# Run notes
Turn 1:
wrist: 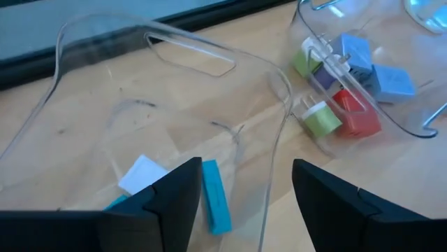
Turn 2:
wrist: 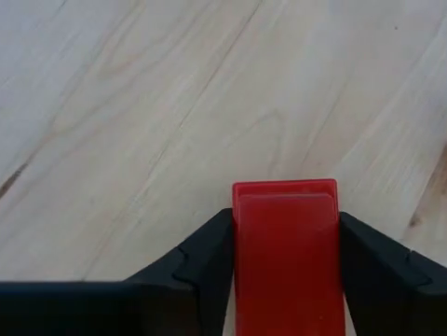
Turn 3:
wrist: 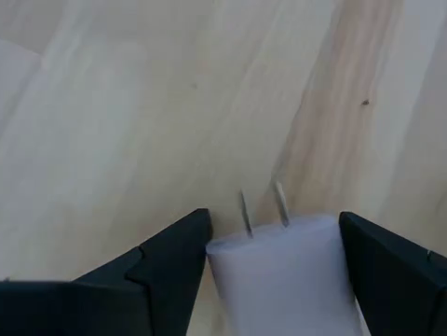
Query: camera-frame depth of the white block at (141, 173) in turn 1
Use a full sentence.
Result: As far as I can tell, the white block at (141, 173) in turn 1 is 22.6 centimeters from the camera.
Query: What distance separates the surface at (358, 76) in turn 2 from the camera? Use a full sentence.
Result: Measured from the camera, the surface at (358, 76) in turn 2 is 11.9 centimeters away.
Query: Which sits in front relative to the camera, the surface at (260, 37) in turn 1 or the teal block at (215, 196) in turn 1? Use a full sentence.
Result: Between the surface at (260, 37) in turn 1 and the teal block at (215, 196) in turn 1, the one that comes first in depth is the teal block at (215, 196) in turn 1.
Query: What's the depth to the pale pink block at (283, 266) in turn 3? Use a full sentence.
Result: From where the picture was taken, the pale pink block at (283, 266) in turn 3 is about 8.3 centimeters away.
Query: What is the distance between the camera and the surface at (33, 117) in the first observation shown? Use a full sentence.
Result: The photo places the surface at (33, 117) in the first observation shown at a depth of 22.7 centimeters.
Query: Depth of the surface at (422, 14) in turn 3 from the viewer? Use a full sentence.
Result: The surface at (422, 14) in turn 3 has a depth from the camera of 12.8 centimeters.
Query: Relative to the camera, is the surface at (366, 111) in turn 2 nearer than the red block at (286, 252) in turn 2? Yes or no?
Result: no
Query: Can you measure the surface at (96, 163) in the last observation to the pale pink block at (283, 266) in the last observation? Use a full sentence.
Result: As the crow flies, the surface at (96, 163) in the last observation to the pale pink block at (283, 266) in the last observation is 7.6 centimeters.
